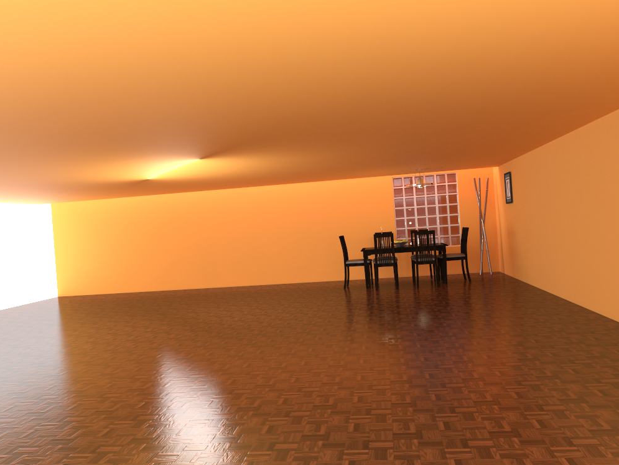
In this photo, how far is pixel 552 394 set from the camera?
290 cm

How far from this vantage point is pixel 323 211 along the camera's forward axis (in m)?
9.62

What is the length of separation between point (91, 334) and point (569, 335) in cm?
457

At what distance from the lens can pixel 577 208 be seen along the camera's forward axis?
5.37 metres

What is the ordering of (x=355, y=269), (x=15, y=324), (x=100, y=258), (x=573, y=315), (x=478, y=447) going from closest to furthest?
(x=478, y=447)
(x=573, y=315)
(x=15, y=324)
(x=355, y=269)
(x=100, y=258)

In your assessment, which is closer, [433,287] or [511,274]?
[433,287]

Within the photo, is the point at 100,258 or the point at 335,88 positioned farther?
the point at 100,258

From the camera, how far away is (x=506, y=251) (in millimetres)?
8627

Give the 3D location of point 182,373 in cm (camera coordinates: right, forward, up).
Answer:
(-89, 388, -100)

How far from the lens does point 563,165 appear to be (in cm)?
569

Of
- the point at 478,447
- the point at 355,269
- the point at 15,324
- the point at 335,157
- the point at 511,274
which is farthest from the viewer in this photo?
the point at 355,269

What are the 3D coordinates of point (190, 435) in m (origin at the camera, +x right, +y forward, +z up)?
(-0.58, 2.67, -0.98)

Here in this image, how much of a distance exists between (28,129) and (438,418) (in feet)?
9.80

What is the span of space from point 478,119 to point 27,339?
495 cm

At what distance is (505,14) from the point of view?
2087mm

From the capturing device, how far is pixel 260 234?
385 inches

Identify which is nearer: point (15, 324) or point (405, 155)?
point (405, 155)

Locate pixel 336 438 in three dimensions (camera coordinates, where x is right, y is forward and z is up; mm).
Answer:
(124, 2508, -937)

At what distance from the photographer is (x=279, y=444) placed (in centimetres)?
248

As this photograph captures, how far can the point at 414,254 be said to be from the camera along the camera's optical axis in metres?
9.43

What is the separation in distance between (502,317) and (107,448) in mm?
3786

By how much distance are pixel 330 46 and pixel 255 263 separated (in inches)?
302

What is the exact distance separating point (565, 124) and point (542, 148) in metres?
1.54
